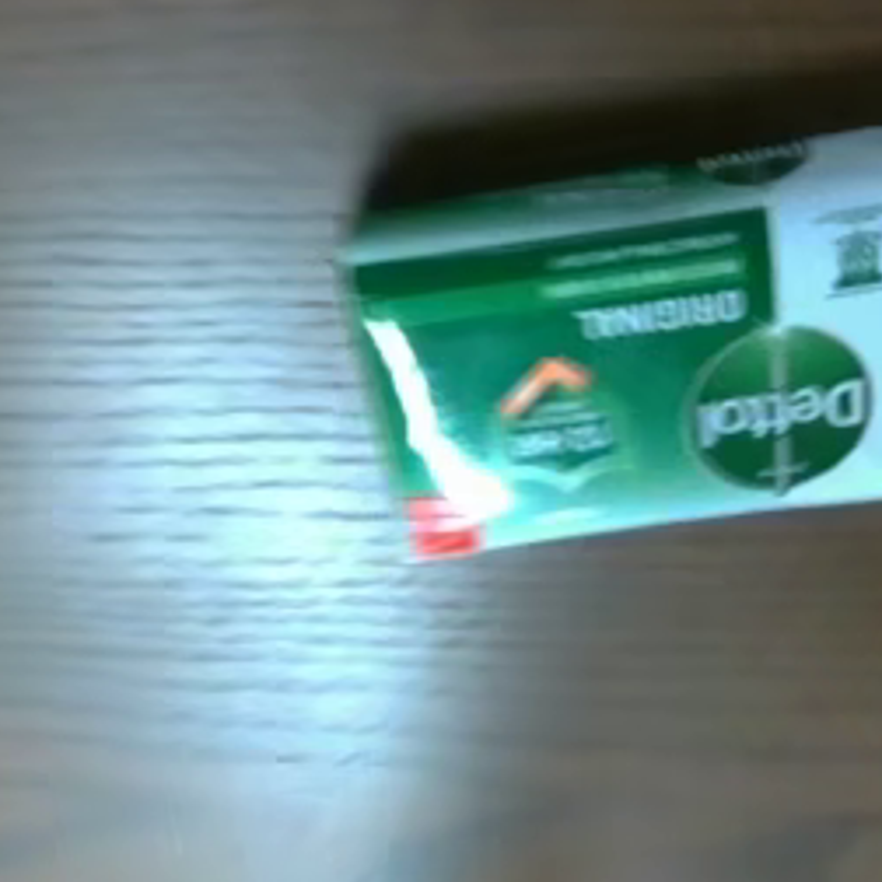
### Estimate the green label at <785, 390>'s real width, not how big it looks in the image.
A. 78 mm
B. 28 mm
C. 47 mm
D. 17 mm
B

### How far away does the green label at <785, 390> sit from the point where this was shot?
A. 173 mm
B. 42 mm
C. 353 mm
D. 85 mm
A

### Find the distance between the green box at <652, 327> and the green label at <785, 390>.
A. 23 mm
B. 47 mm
A

